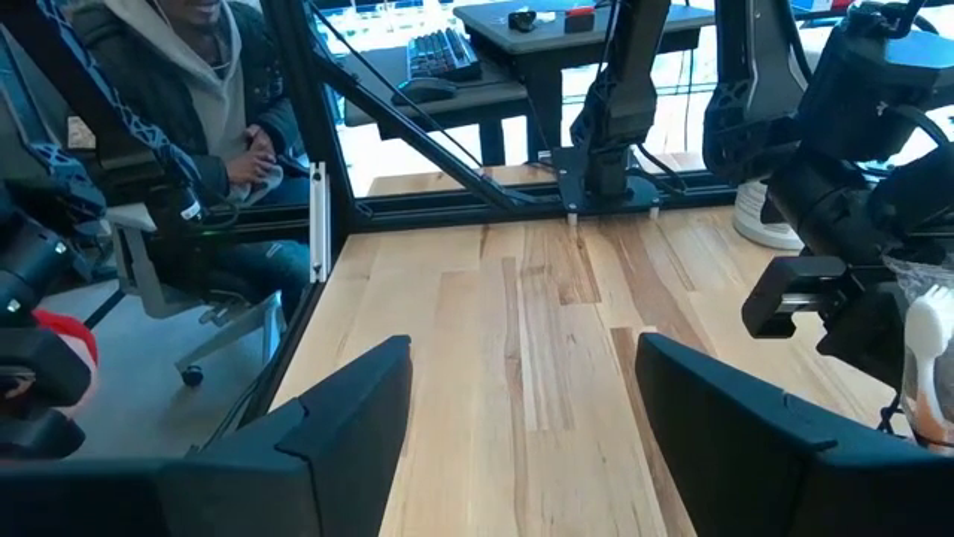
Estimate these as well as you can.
the toothbrush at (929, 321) sideways correction (centimetres; count right as positive): 20.0
forward reach from the fingertips to the toothbrush (centimetres): 10.9
